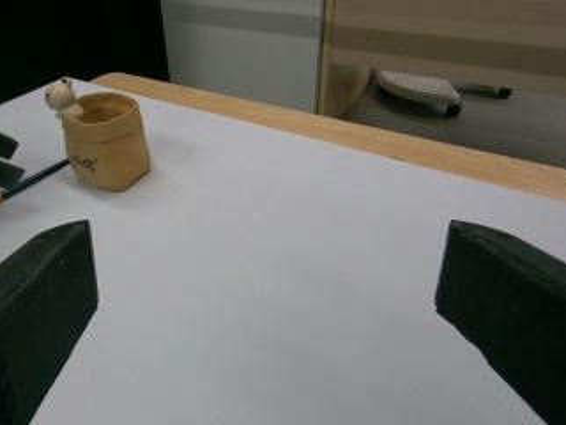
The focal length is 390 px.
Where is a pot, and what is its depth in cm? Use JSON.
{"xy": [108, 140], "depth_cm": 35.4}
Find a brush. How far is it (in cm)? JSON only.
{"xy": [6, 195], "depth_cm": 39.3}
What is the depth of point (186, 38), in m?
1.599
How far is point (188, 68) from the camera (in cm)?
168.1
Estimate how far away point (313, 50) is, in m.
1.428
